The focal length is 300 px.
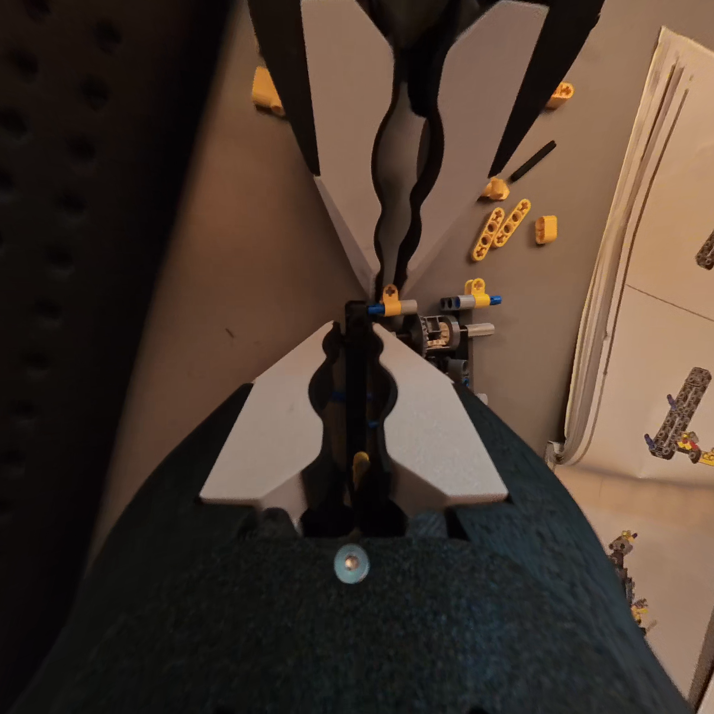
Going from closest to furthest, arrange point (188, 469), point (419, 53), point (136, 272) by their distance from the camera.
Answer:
1. point (188, 469)
2. point (419, 53)
3. point (136, 272)

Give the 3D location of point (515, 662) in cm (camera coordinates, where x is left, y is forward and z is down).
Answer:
(-2.1, 4.0, 4.1)

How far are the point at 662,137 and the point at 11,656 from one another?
0.443 meters

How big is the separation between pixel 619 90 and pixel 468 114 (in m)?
0.168

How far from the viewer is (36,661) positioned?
0.144 m

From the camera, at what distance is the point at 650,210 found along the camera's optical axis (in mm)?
188

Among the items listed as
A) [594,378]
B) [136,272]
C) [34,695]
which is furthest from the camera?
[594,378]

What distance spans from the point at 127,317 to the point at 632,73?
12.17 inches

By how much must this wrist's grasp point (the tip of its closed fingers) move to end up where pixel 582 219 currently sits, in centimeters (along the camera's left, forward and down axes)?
(-13.9, 3.2, -6.9)

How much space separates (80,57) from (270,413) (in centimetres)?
15.5

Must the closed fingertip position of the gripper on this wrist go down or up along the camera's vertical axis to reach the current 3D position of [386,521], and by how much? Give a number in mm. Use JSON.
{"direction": "down", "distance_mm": 94}

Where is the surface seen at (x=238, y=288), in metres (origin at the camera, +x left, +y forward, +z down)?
(0.061, 0.154, -0.035)

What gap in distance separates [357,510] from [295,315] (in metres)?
0.104

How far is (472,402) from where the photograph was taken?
88 mm

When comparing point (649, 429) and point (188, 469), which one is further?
point (649, 429)

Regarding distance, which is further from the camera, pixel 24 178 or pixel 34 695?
pixel 24 178

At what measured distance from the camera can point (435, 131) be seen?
10.3 cm

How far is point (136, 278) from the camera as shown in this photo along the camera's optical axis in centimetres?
13.5

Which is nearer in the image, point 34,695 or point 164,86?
point 34,695

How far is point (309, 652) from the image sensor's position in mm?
41

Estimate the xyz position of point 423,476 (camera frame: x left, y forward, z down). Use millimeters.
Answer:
(-15, 67, 27)

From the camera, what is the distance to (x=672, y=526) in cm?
22.4

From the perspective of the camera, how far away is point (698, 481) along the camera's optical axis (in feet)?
0.662

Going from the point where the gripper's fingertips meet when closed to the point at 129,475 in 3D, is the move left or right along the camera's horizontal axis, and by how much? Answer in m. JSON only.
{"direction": "left", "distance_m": 0.117}

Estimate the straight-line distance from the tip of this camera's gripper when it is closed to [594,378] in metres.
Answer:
0.151

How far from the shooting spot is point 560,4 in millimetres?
78

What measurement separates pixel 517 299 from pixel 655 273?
0.095m
